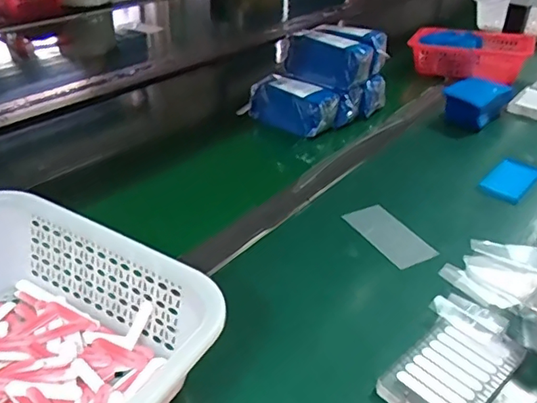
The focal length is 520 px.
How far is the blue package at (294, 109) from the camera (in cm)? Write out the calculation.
Edge pixels: (250, 91), (334, 119)
Actual size ≈ 13.8 cm
Size in the image = √((334 - 250)² + (119 - 91)²) = 89 px
Distance from the camera = focal length × actual size / size in the image = 520 × 13.8 / 89 = 80.6 cm
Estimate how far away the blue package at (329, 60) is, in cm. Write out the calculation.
Edge pixels: (287, 51), (370, 70)
Actual size ≈ 13.1 cm
Size in the image = √((370 - 287)² + (70 - 51)²) = 85 px
Distance from the camera = focal length × actual size / size in the image = 520 × 13.1 / 85 = 80.1 cm
